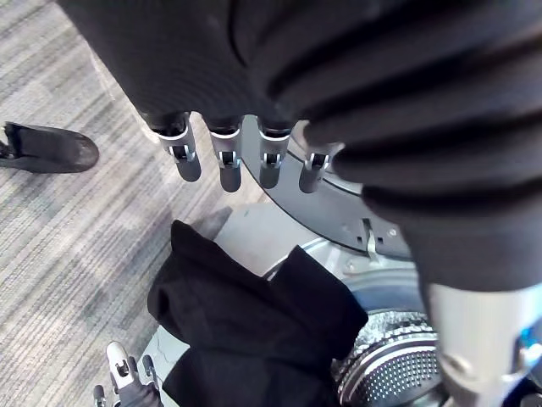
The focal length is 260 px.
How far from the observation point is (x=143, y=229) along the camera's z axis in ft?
1.67

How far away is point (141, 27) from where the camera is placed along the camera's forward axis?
0.07m

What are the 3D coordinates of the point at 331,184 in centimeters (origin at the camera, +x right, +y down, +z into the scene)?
(7.2, -3.6, 34.8)

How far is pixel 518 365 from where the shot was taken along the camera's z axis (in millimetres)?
109

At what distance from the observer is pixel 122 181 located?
1.593 ft

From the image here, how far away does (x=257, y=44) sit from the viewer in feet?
0.21

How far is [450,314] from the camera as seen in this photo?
0.252ft

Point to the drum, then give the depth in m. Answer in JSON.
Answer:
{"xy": [398, 364], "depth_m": 0.568}

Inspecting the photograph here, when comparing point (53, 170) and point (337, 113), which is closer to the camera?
point (337, 113)

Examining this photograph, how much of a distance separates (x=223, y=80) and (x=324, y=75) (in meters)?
0.03

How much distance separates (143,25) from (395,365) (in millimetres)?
702

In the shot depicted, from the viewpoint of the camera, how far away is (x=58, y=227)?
1.399ft

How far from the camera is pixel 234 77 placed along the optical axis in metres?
0.08

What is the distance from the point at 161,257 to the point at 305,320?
34.2 cm

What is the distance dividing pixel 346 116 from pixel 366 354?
2.220 ft

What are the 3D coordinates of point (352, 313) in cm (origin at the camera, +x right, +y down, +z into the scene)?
(10.4, 14.2, 36.1)

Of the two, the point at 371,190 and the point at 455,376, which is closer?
the point at 371,190

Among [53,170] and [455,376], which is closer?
[455,376]
